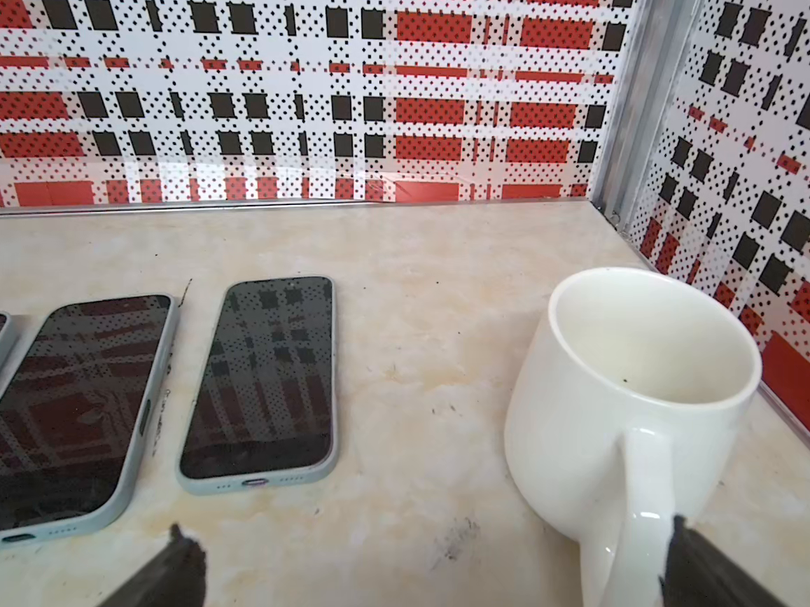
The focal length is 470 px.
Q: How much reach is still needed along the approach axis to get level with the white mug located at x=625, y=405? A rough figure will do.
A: Around 3 inches to go.
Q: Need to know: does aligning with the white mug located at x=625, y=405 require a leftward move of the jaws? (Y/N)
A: N
